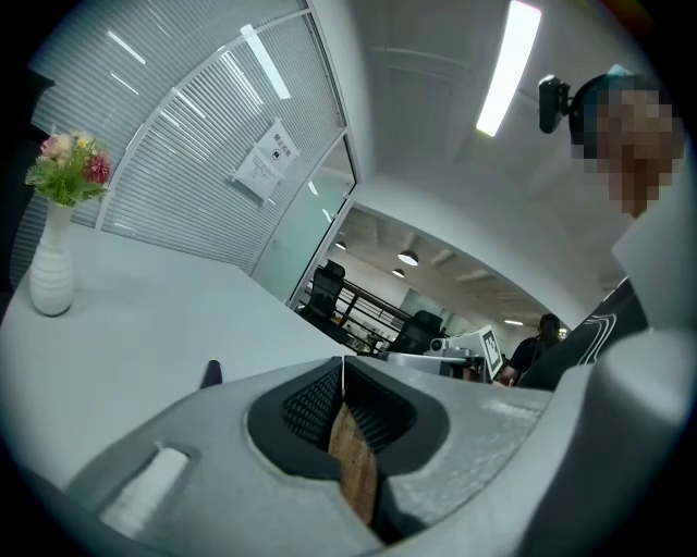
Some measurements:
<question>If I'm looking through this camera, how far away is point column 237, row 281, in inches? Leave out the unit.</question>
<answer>32.4</answer>
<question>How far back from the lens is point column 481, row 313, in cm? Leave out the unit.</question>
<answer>451.0</answer>
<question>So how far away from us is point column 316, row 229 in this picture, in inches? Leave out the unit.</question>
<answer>80.5</answer>
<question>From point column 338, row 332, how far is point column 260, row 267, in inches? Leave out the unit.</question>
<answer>45.4</answer>
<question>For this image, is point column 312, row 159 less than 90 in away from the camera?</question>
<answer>yes</answer>
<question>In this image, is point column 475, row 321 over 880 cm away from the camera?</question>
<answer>no</answer>
